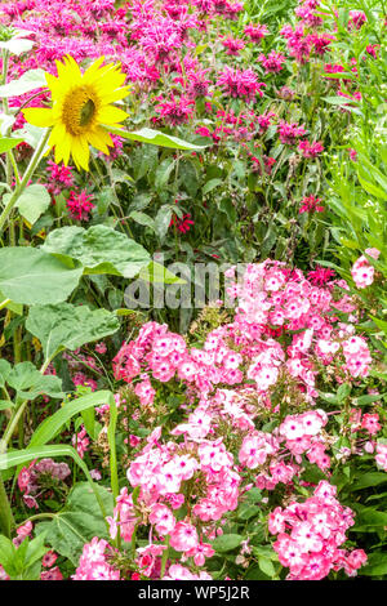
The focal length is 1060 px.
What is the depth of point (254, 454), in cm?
127.1
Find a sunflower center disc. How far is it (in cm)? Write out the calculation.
Pixel: (78, 111)
Edge pixels: (75, 136), (81, 88)
Apparent span = sqrt((81 - 75)^2 + (136 - 88)^2) = 48 px
True span ≈ 5.3 cm
Depth = focal length * true span / apparent span = 1060 * 5.3 / 48 = 117.0 cm
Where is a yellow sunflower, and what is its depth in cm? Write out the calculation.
Pixel: (81, 110)
Edge pixels: (57, 163), (102, 57)
Apparent span = sqrt((102 - 57)^2 + (163 - 57)^2) = 115 px
True span ≈ 12.7 cm
Depth = focal length * true span / apparent span = 1060 * 12.7 / 115 = 117.1 cm
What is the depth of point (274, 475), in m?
1.302
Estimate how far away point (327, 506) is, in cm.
122.2
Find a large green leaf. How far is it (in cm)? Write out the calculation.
Pixel: (98, 250)
Edge pixels: (47, 237), (148, 262)
Apparent span = sqrt((148 - 47)^2 + (262 - 237)^2) = 104 px
True span ≈ 12.5 cm
Depth = focal length * true span / apparent span = 1060 * 12.5 / 104 = 127.4 cm
